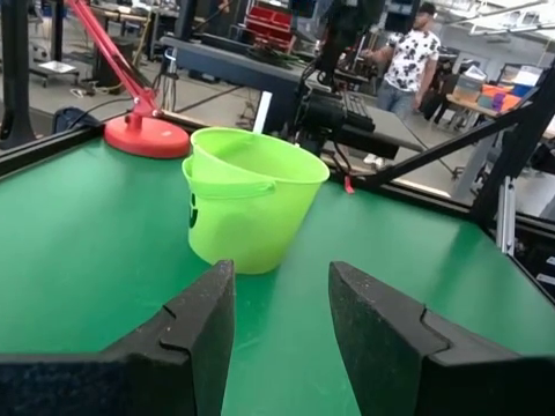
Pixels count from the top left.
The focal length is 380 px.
**Question:** Measure the surface at (348, 149) to the surface at (488, 180), straight line. A rough figure will do.
**Answer:** Roughly 0.42 meters

**Question:** whats closer to the camera the surface at (488, 180) or the surface at (78, 223)
**Answer:** The surface at (78, 223)

**Question:** closest to cam between the surface at (21, 292) and the surface at (298, 64)?
**Answer:** The surface at (21, 292)

**Question:** What's the camera depth reading for the surface at (348, 149)? A rough figure will do.
**Answer:** Roughly 1.11 meters

